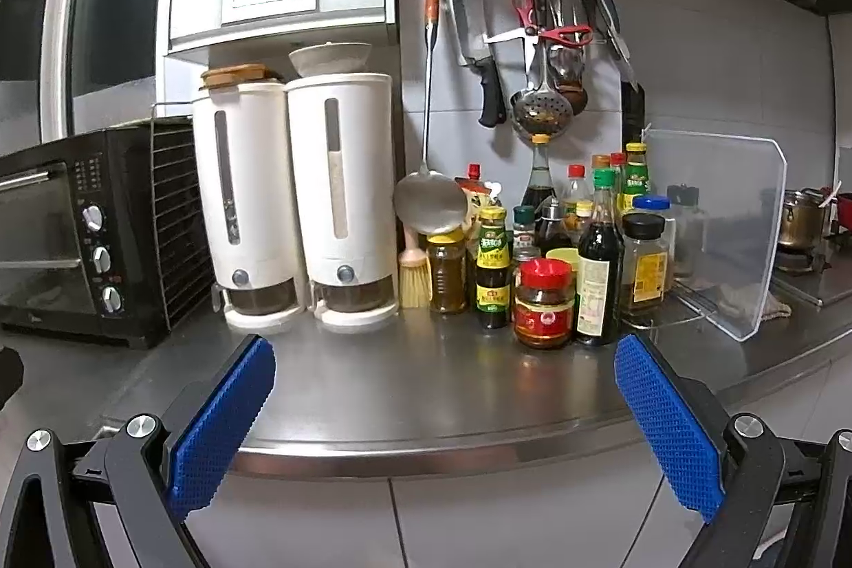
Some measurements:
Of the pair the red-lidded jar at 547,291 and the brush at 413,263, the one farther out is the brush.
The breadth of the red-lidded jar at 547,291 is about 0.083 m.
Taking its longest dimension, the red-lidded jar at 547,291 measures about 0.127 m.
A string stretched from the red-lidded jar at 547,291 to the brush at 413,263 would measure 0.247 m.
